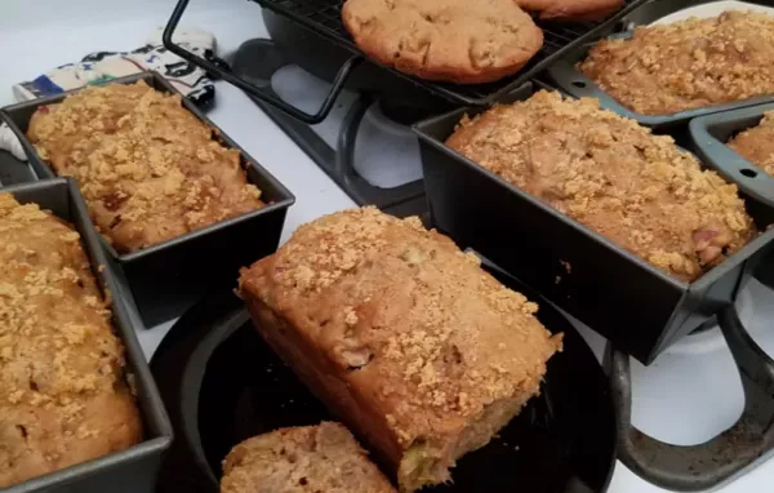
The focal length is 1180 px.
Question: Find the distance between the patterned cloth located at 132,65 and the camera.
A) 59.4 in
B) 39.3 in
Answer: B)

